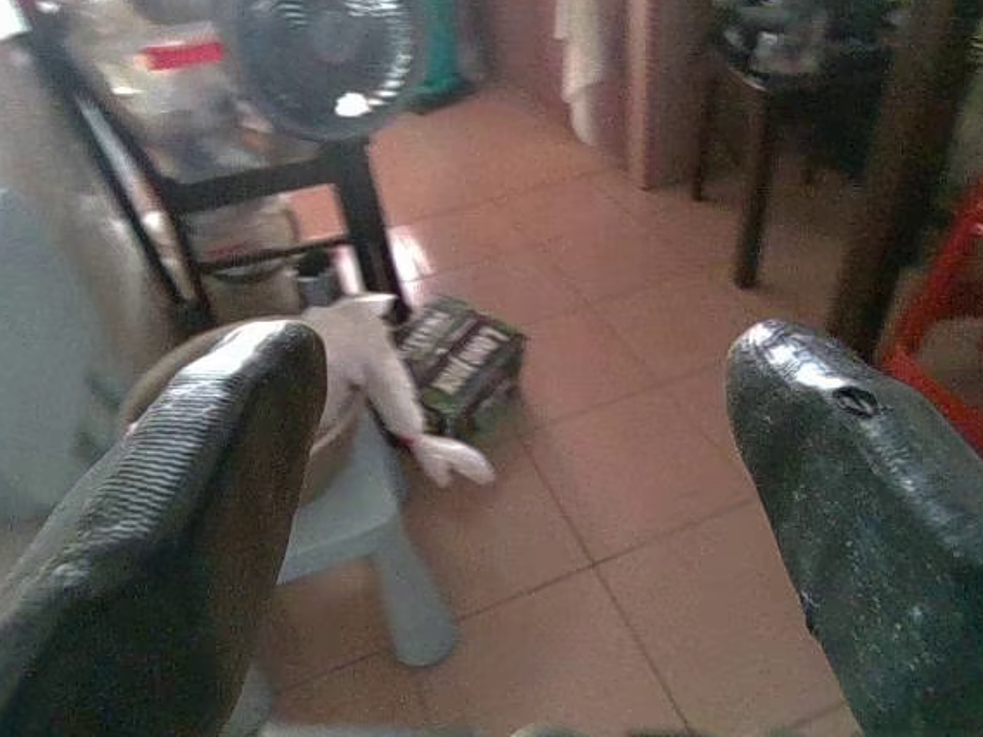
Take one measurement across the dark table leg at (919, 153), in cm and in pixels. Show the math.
True size: about 9.4 cm
Opposite edges: (874, 141), (944, 160)
Apparent size = sqrt((944 - 874)^2 + (160 - 141)^2) = 73 px
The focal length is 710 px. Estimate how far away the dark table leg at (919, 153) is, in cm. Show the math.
Distance = focal length * true size / apparent size = 710 * 9.4 / 73 = 91.4 cm
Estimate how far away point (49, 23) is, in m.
0.995
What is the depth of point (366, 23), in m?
0.828
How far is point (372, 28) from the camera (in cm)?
83.4
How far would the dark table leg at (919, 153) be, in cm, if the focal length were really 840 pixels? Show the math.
Distance = focal length * true size / apparent size = 840 * 9.4 / 73 = 108.2 cm
